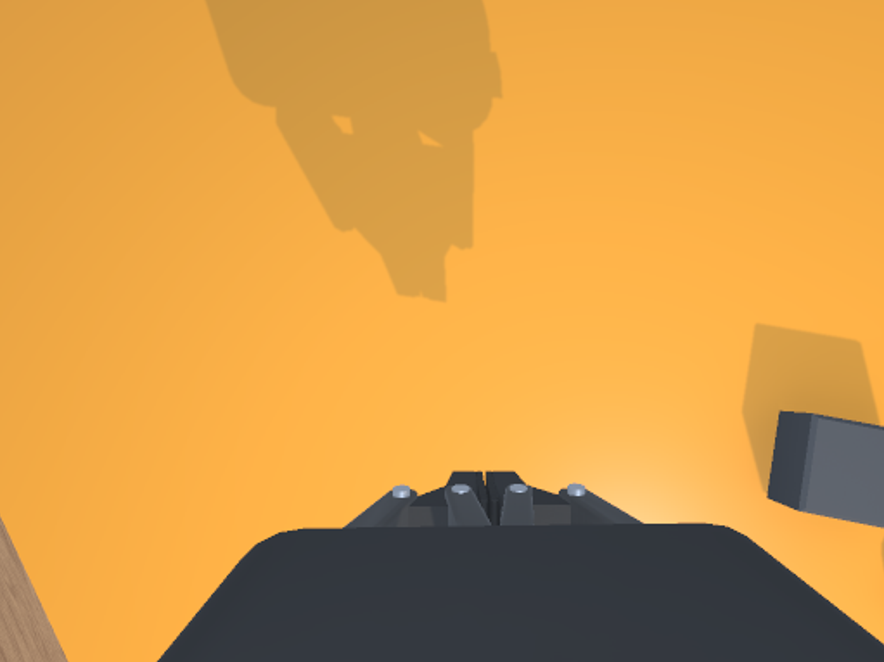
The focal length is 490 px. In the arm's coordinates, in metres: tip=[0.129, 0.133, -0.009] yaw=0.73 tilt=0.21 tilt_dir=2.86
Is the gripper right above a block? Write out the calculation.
Block: at (850, 471)
Going straight down, the gripper lands at: (489, 474)
Offset right in the image: about 0.128 m
Offset up in the image: about 0.008 m
Image right, in the arm's axes = (cos(yaw), sin(yaw)) = (cos(0.73), sin(0.73)) = (0.745, 0.667)
Image up, in the arm's axes = (-sin(yaw), cos(yaw)) = (-0.667, 0.745)
Move = offset right * image right + offset up * image up = 0.128 * (0.745, 0.667) + 0.008 * (-0.667, 0.745) = (0.090, 0.091) m
New position = tip + move = (0.129, 0.133) + (0.090, 0.091) = (0.219, 0.224) m
Length of the move = sqrt(0.090^2 + 0.091^2) = 0.128 m
Lined up (within 0.02 m)? 0.128 >= 0.02, so no
